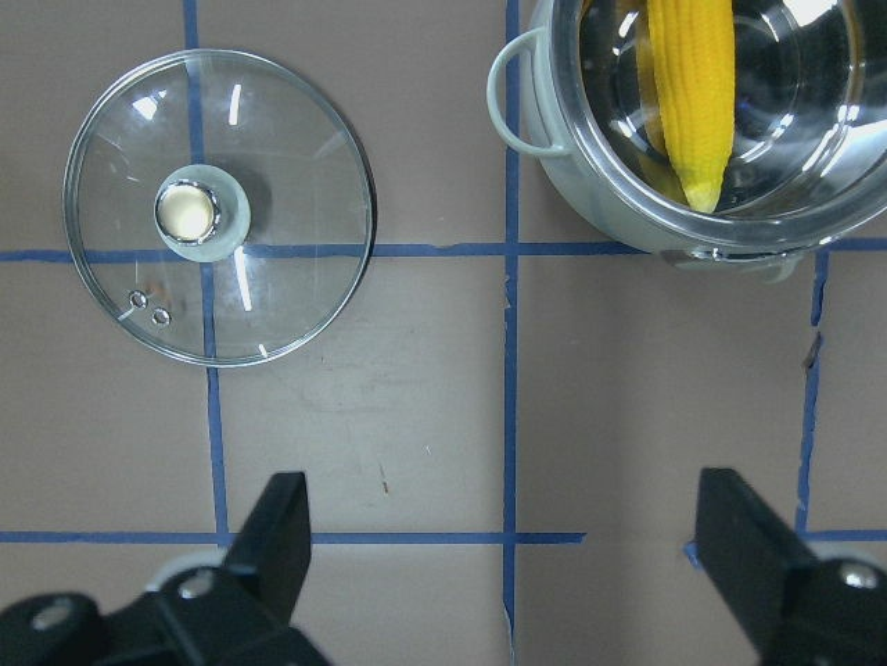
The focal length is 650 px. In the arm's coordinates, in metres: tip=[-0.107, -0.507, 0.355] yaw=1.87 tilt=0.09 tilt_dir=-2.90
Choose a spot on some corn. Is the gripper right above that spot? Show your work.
Corn: at (690, 31)
Spot straight below the gripper: (478, 326)
Error right in the image ≈ 0.129 m
Error up in the image ≈ 0.187 m
Image right, in the arm's axes = (cos(yaw), sin(yaw)) = (cos(1.87), sin(1.87)) = (-0.295, 0.956)
Image up, in the arm's axes = (-sin(yaw), cos(yaw)) = (-0.956, -0.295)
Move = error right × image right + error up × image up = 0.129 × (-0.295, 0.956) + 0.187 × (-0.956, -0.295) = (-0.217, 0.068) m
New position = tip + move = (-0.107, -0.507) + (-0.217, 0.068) = (-0.324, -0.439) m
Length of the move = √((-0.217)² + 0.068²) = 0.227 m
Lined up (within 0.02 m)? 0.227 ≥ 0.02, so no
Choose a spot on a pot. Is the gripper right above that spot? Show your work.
Pot: at (805, 172)
Spot straight below the gripper: (478, 326)
Error right in the image ≈ 0.215 m
Error up in the image ≈ 0.105 m
Image right, in the arm's axes = (cos(yaw), sin(yaw)) = (cos(1.87), sin(1.87)) = (-0.295, 0.956)
Image up, in the arm's axes = (-sin(yaw), cos(yaw)) = (-0.956, -0.295)
Move = error right × image right + error up × image up = 0.215 × (-0.295, 0.956) + 0.105 × (-0.956, -0.295) = (-0.164, 0.175) m
New position = tip + move = (-0.107, -0.507) + (-0.164, 0.175) = (-0.271, -0.332) m
Length of the move = √((-0.164)² + 0.175²) = 0.240 m
Lined up (within 0.02 m)? 0.240 ≥ 0.02, so no
